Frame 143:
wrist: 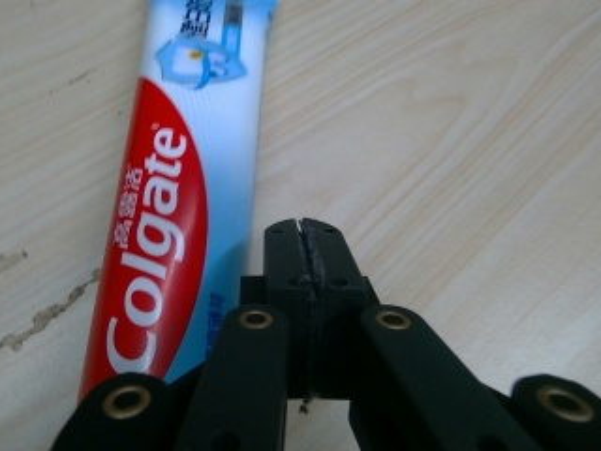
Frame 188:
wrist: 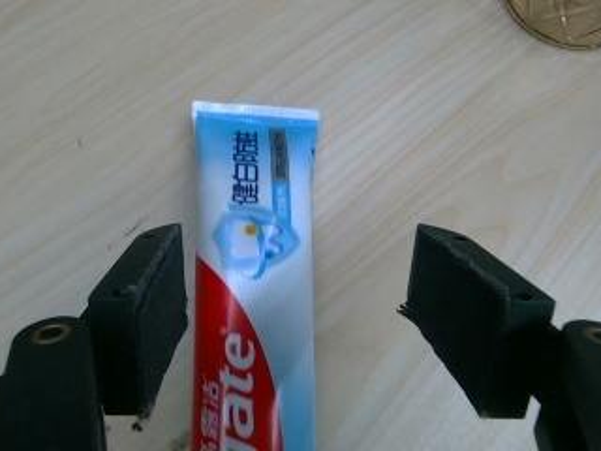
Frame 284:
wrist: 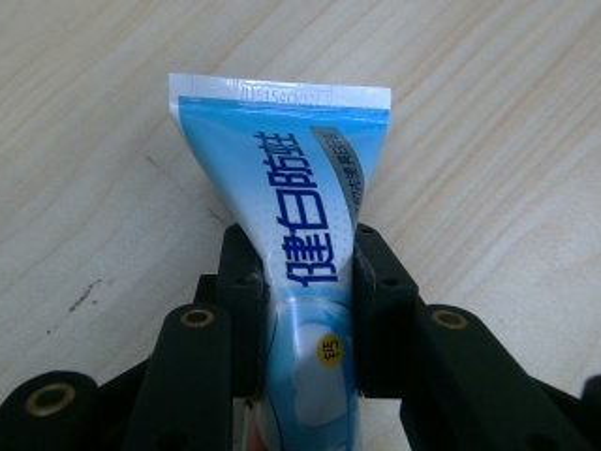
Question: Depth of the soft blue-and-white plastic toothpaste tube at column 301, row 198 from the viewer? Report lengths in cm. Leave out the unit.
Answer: 8.5

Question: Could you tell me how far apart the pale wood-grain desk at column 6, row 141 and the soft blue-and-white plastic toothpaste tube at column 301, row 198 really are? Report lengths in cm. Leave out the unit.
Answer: 10.2

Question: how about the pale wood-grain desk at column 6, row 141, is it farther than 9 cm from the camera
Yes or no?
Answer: Yes

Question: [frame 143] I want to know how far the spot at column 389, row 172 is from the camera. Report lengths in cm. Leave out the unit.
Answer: 16.3

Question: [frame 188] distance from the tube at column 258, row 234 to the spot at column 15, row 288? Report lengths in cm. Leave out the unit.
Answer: 10.5

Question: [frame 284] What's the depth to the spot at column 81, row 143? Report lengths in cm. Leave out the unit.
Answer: 12.2

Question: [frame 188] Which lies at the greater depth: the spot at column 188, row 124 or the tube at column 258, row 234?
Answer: spot at column 188, row 124

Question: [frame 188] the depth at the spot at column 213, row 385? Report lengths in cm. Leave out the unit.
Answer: 13.0

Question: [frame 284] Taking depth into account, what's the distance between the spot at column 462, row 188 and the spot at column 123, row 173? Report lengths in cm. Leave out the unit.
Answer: 10.5

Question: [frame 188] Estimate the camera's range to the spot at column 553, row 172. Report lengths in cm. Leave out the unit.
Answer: 20.3

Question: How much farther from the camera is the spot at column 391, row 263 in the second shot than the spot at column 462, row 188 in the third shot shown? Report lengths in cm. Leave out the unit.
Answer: 4.8

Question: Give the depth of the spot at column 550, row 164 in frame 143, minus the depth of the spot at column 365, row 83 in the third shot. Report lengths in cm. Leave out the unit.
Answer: 4.1

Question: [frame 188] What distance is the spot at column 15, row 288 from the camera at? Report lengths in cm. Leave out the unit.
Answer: 15.8

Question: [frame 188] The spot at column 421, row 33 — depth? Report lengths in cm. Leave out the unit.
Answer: 22.7

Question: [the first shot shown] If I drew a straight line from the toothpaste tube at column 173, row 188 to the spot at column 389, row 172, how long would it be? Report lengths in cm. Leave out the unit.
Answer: 8.6

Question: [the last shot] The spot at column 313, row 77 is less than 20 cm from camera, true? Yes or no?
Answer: Yes

